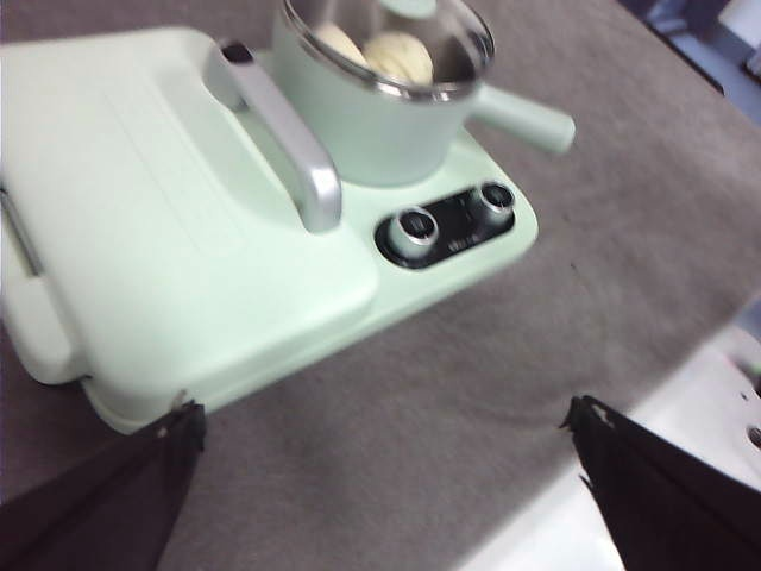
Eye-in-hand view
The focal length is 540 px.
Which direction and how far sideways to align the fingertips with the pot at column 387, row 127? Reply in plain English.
My estimate is 3 mm to the left.
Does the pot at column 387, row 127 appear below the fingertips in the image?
No.
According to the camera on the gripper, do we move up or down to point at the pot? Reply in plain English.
Shift up.
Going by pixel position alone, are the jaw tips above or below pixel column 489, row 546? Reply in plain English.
In the photo, the jaw tips are above pixel column 489, row 546.
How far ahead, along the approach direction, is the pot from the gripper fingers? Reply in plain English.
Estimated 271 mm.
